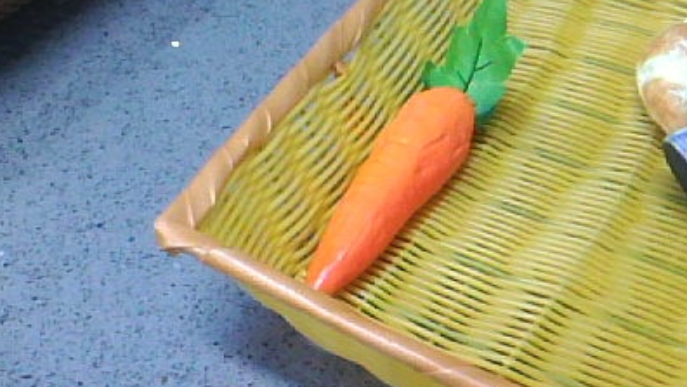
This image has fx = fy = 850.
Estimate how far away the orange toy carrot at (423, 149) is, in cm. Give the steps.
Real span ≈ 3.8 cm
Endpoints: (387, 125), (455, 172)
Apparent span = √((455 − 387)² + (172 − 125)²) = 83 px
Distance = focal length × real span ÷ apparent span = 850 × 3.8 ÷ 83 = 38.9 cm
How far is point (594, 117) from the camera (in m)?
0.458
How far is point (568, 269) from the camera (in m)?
0.386
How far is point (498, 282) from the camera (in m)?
0.378
